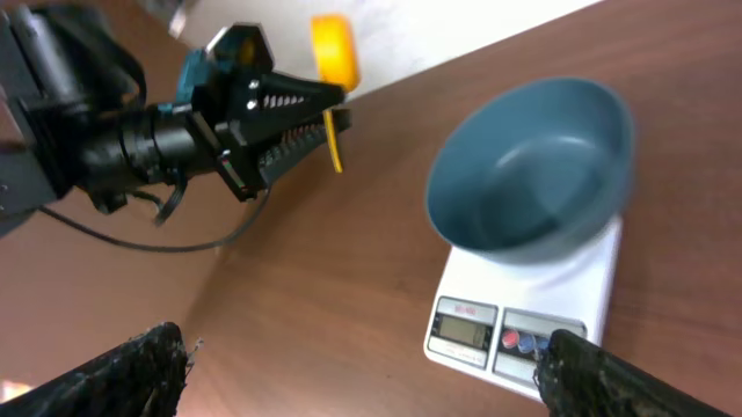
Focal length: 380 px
[INFO] forward distance from the jaw tips along the approach axis to the scale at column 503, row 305: 19.2 centimeters
[INFO] alignment offset from the gripper axis to the yellow scoop: 2.5 centimeters left; 6.5 centimeters up
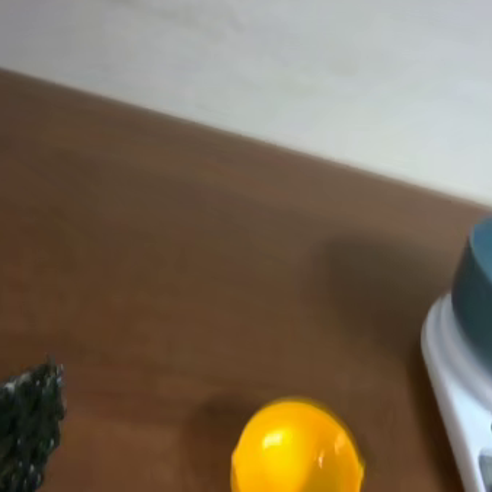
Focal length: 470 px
[INFO] forward distance from the jaw tips along the approach axis to the yellow measuring scoop: 10.2 centimeters
[INFO] alignment offset from the gripper axis to the yellow measuring scoop: 0.4 centimeters right; 14.7 centimeters down
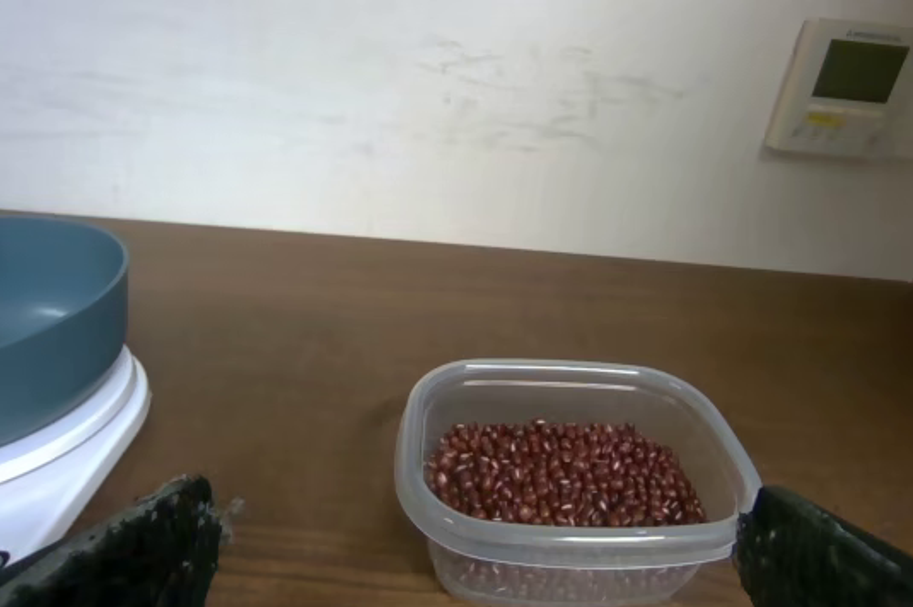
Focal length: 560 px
[INFO] forward distance from the jaw tips along the approach axis to the container at column 516, row 565: 9.3 centimeters
[INFO] alignment offset from the gripper axis to the container at column 516, row 565: 1.2 centimeters right; 12.3 centimeters down
